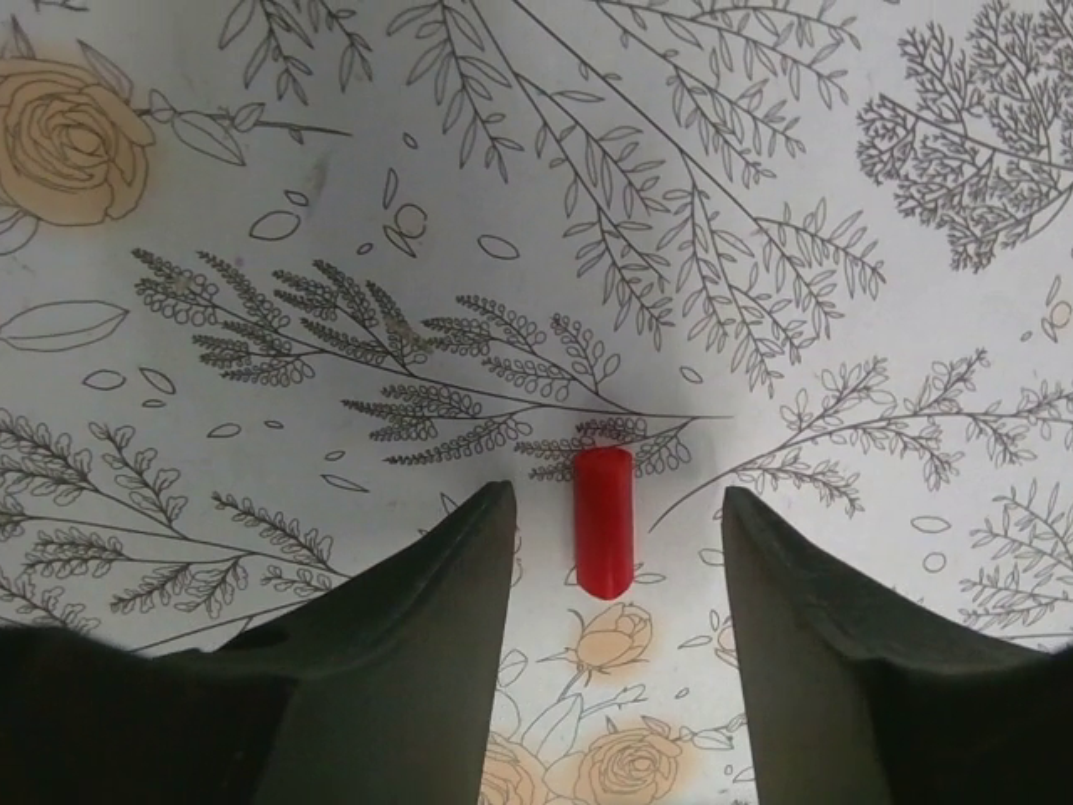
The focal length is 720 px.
required jaw opening for the red pen cap at [602, 522] (cm) = 1.3
camera-to-red pen cap at [602, 522] distance (cm) = 15.2
